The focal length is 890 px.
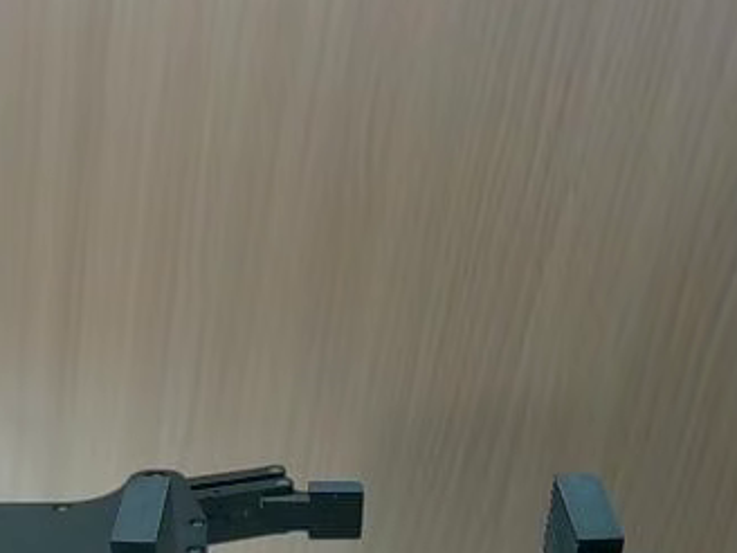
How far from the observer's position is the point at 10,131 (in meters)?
0.66

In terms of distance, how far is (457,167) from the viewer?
47.0 centimetres

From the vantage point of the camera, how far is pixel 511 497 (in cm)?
45.4

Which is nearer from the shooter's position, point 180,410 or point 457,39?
point 457,39

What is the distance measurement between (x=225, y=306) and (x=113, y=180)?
0.14 m

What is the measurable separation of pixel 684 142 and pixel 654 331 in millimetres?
85

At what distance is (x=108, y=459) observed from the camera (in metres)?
0.62

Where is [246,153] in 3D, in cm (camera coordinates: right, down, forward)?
(-7.5, -7.4, 54.5)

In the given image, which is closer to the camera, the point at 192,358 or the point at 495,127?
the point at 495,127

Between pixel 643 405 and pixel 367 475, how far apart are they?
15.7 cm

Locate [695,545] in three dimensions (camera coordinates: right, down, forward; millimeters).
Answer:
(153, 126, 412)

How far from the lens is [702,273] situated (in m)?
0.41

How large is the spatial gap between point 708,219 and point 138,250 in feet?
1.19

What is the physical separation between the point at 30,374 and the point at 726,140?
20.25 inches

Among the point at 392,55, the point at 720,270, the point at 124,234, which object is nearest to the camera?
the point at 720,270

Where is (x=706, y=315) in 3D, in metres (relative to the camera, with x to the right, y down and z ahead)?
(0.151, 0.018, 0.408)

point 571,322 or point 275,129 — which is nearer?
point 571,322

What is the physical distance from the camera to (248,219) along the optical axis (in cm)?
54.4

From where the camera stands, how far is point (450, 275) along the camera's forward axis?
0.47 m

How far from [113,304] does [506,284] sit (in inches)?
11.55

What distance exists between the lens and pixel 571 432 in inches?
17.22

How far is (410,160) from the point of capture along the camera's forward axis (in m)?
0.48

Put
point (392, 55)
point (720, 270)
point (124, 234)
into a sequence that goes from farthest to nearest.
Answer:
point (124, 234) > point (392, 55) > point (720, 270)
